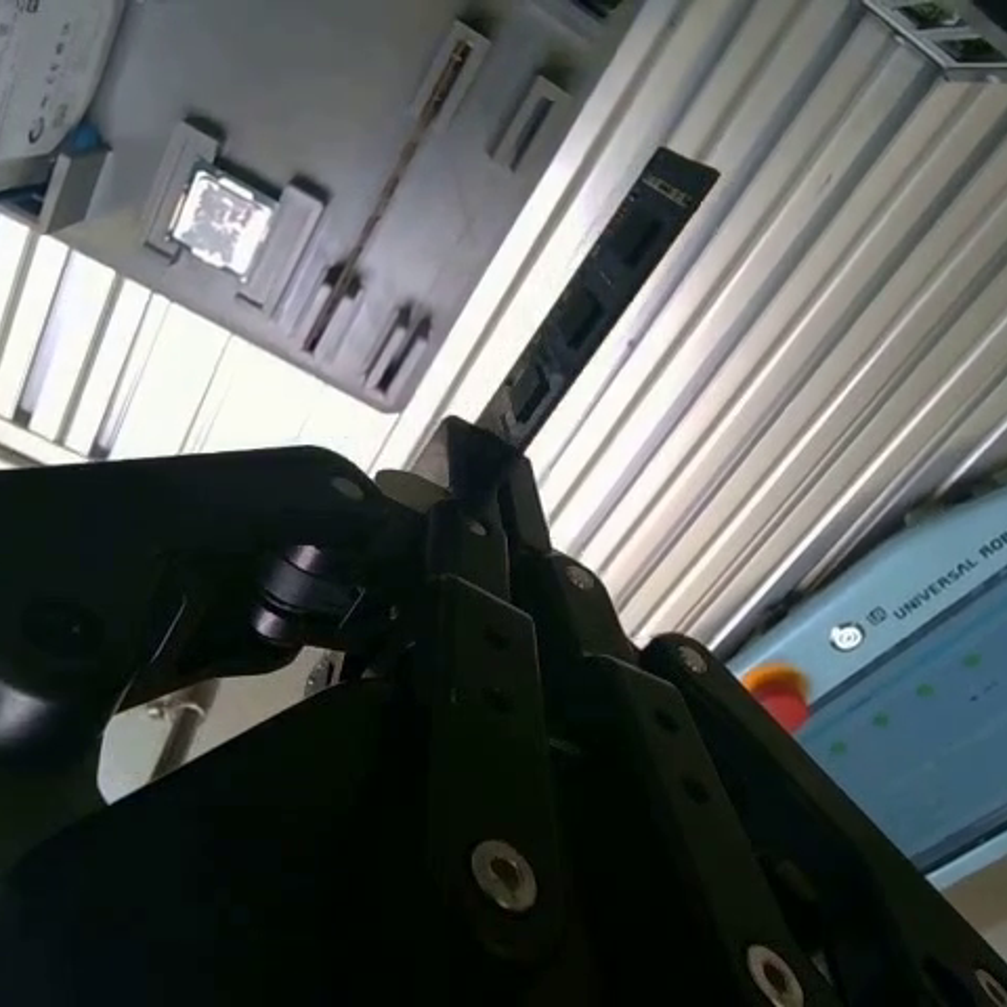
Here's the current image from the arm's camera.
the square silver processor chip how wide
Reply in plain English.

That'd be about 3.7 centimetres.

